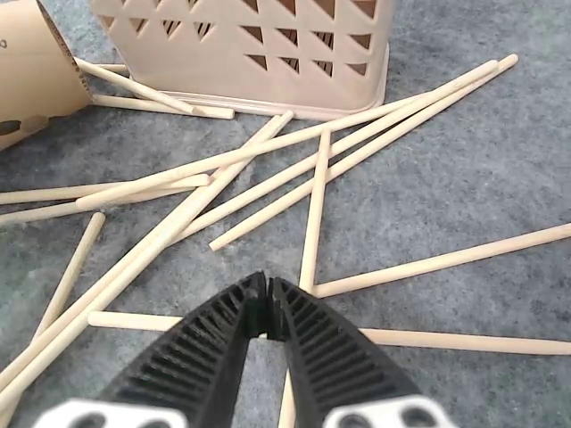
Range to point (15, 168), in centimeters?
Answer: around 21.4 cm
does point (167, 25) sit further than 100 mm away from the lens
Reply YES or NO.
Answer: YES
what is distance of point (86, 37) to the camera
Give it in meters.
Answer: around 0.256 m
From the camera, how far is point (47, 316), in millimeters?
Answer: around 175 mm
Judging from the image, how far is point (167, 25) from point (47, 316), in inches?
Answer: around 5.5 in
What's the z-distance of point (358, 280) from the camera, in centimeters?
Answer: around 17.4 cm
